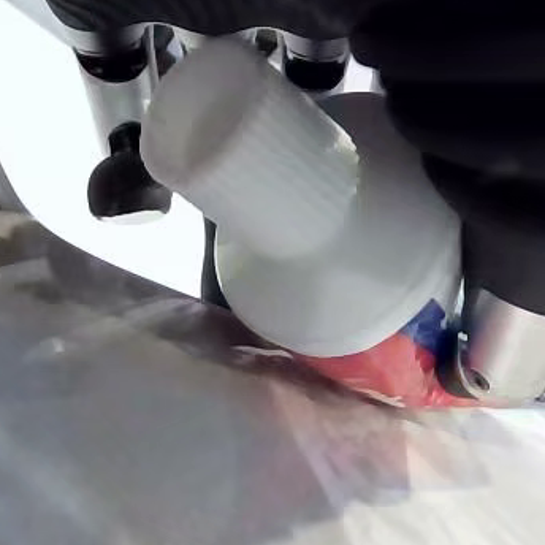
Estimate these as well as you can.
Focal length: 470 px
Width of the white ribbed cap at [233, 137] greater than 36 mm? Write 1 for yes and 0 for no. -> 0
What length does the white ribbed cap at [233, 137] have? Reply in plain English. -> I make the white ribbed cap at [233, 137] about 25 mm.
